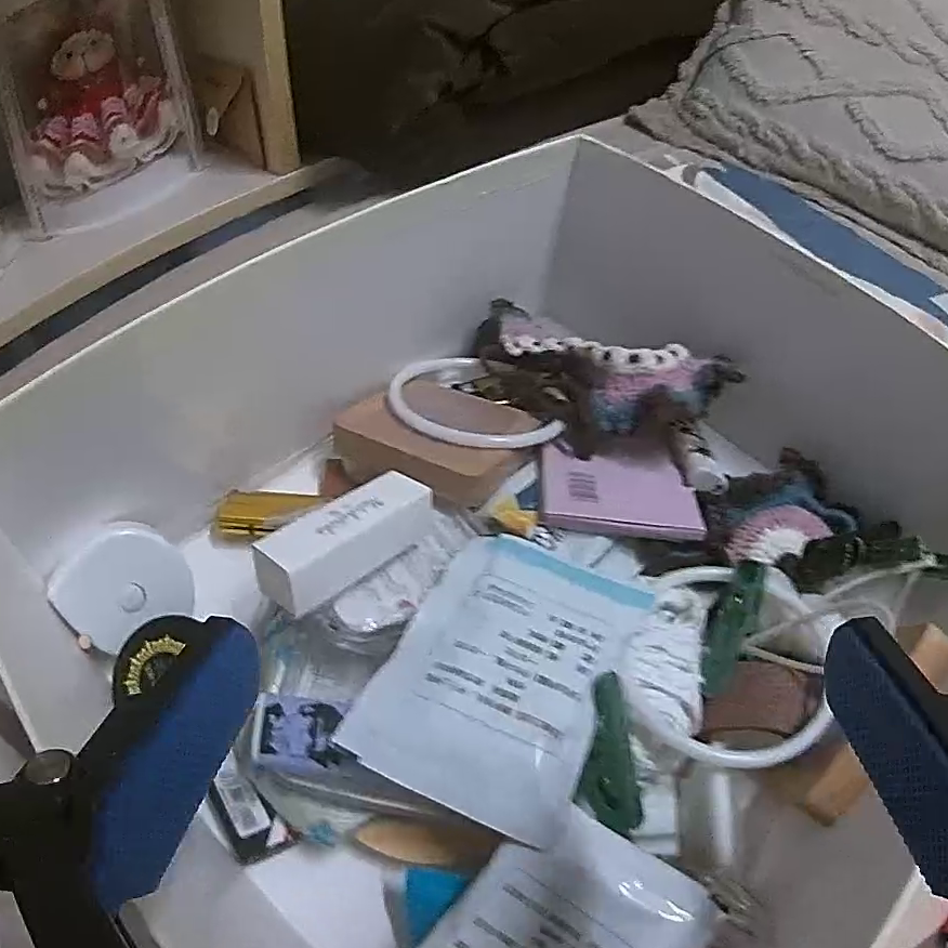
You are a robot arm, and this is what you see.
Using the white box at [338, 543] as the anchor, which vertical direction in the image is the wooden block at [825, 782]? Answer up or down. Format: JSON
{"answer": "down"}
in terms of distance from the camera, is the wooden block at [825, 782] farther or closer than the pink booklet? Format: JSON
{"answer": "closer"}
Should the wooden block at [825, 782] go down or up in the frame in order to reach the pink booklet? Format: JSON
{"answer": "up"}
Toward the wooden block at [825, 782]: must the pink booklet shift left or right in the frame? Format: JSON
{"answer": "right"}
To reach the wooden block at [825, 782], which way would the white box at [338, 543] need to slide across the image, right or left? Format: JSON
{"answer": "right"}
